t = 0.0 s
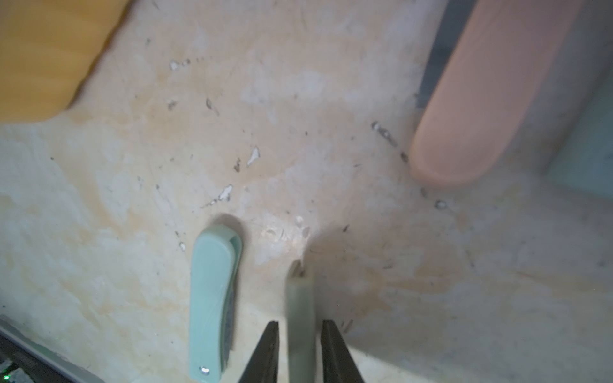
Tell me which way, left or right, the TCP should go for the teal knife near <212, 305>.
left
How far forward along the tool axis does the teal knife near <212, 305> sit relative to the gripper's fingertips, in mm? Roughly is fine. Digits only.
8
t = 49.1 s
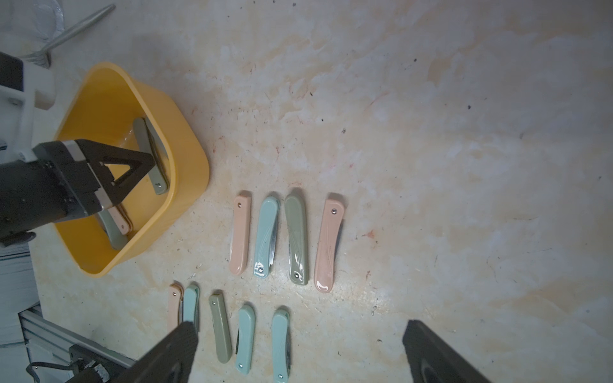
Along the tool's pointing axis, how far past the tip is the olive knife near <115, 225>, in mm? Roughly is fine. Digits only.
216
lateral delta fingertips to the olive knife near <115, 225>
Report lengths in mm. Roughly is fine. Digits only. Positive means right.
-290
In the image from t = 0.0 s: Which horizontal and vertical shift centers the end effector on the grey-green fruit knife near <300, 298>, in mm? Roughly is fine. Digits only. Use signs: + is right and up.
-1, 21
